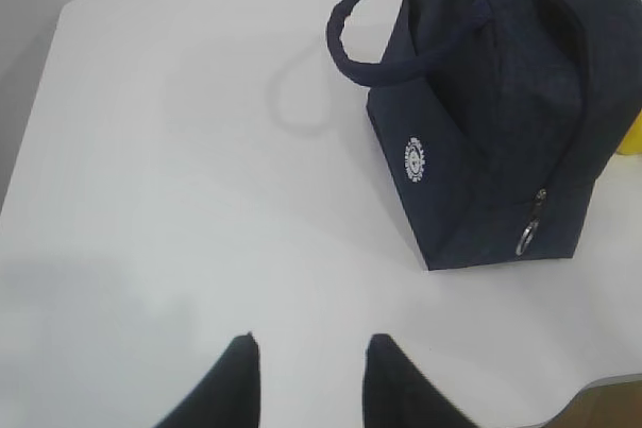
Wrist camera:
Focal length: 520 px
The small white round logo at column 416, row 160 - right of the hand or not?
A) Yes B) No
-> A
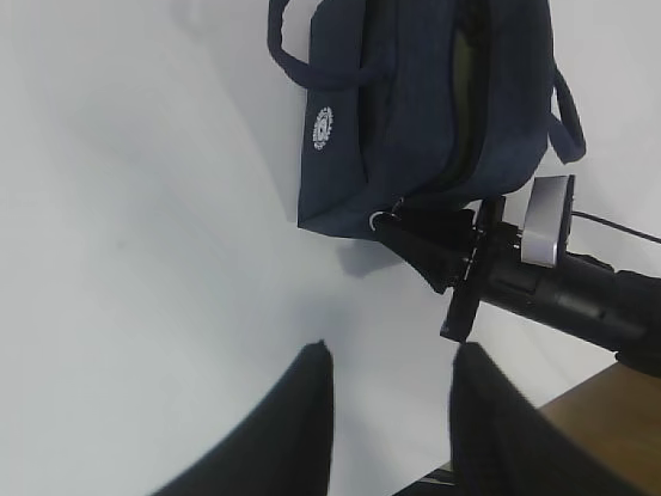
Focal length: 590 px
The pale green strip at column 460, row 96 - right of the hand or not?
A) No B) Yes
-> B
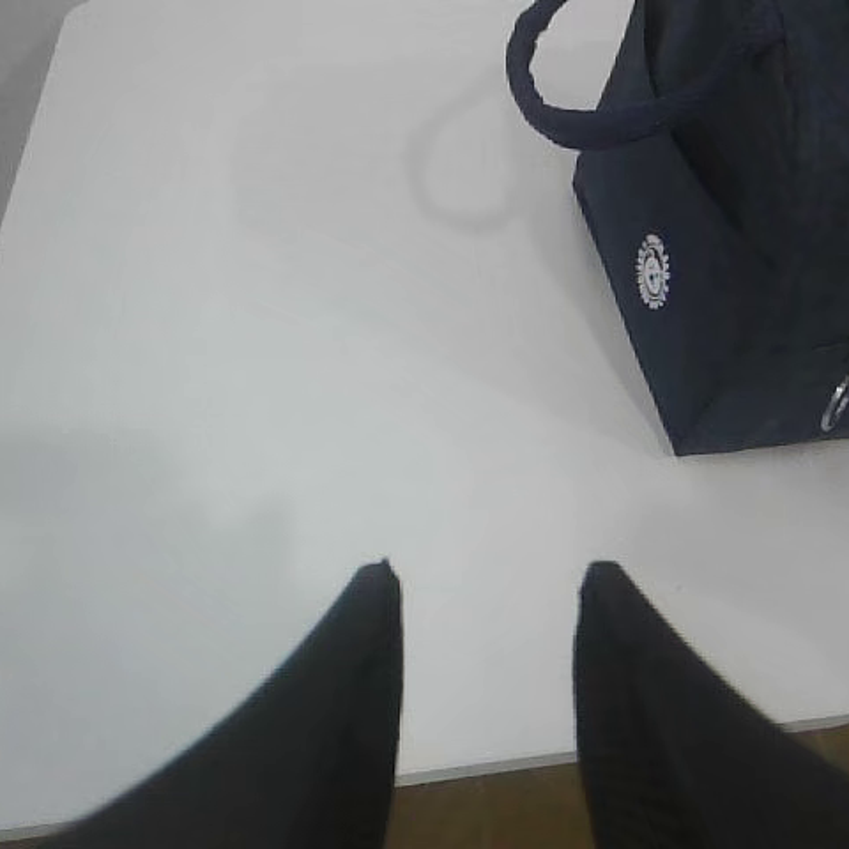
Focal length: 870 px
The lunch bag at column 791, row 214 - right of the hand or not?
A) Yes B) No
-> A
